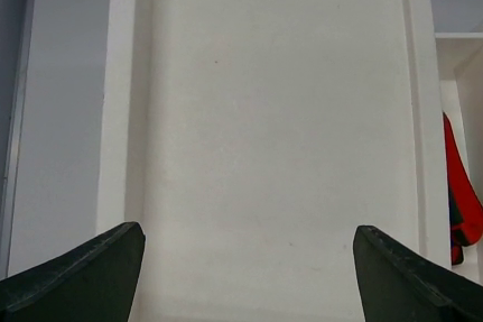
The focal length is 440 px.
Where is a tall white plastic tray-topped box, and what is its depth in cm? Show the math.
Pixel: (273, 119)
Edges: (101, 151), (441, 136)
Apparent size = √((441 - 101)² + (151 - 136)²) = 340 px
Actual size ≈ 19.5 cm
Depth = focal length · actual size / apparent size = 440 · 19.5 / 340 = 25.2 cm
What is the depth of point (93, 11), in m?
0.532
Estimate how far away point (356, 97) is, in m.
0.272
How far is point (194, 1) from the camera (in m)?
0.279
